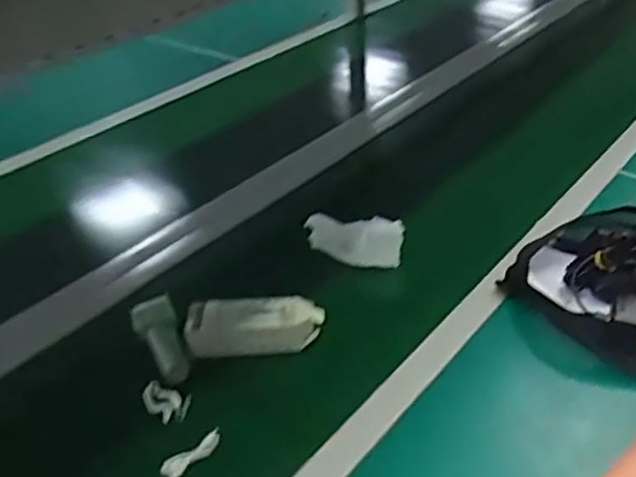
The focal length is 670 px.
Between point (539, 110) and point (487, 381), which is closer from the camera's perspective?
point (487, 381)

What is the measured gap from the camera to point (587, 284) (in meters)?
0.800

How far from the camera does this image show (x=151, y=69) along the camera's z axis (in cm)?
123.8

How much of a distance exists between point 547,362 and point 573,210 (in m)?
0.330

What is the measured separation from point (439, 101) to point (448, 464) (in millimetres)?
855

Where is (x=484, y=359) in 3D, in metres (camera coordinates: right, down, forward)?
(0.189, 0.137, 0.751)

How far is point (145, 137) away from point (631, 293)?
3.295 ft

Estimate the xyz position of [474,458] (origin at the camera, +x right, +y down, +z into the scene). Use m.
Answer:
(0.153, 0.216, 0.649)

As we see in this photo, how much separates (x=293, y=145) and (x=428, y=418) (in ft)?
4.169

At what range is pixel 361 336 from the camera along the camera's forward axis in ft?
4.138

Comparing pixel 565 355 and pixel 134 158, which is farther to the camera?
pixel 134 158

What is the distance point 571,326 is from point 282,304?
338 mm

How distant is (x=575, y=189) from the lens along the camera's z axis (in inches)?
40.22

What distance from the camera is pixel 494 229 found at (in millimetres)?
1309

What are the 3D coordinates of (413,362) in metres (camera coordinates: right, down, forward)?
(0.108, 0.139, 0.744)

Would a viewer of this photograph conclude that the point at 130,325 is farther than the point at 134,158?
No

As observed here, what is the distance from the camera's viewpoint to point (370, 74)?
6.158ft

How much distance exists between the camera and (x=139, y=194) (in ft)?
5.090

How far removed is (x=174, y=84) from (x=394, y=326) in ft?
2.129

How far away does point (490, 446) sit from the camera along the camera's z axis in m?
0.657

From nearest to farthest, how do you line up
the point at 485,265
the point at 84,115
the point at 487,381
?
the point at 487,381, the point at 84,115, the point at 485,265

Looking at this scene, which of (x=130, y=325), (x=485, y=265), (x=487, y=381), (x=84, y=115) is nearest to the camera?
(x=487, y=381)

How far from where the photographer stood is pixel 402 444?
66.8cm
